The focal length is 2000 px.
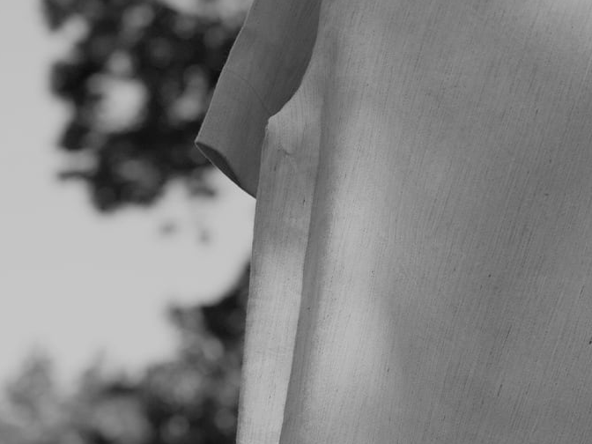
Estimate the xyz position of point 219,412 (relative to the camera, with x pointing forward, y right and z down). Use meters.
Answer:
(8.99, -0.32, 0.83)

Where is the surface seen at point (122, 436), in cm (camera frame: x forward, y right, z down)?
(968, -79, 100)

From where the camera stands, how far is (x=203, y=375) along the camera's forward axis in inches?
356

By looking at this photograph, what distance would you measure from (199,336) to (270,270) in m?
6.80

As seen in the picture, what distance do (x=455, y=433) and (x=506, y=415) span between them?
51mm

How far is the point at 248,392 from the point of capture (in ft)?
6.23

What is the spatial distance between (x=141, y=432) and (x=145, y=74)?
196cm

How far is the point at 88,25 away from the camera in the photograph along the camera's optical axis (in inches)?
336

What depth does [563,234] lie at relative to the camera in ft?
6.27

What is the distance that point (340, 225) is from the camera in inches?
72.2

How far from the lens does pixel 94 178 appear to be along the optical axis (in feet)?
28.1

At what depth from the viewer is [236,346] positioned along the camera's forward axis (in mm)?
8427

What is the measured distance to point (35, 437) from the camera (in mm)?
29512

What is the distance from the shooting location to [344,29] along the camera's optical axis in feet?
6.28

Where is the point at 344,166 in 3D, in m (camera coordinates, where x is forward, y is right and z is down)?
(1.85, 0.04, -0.05)
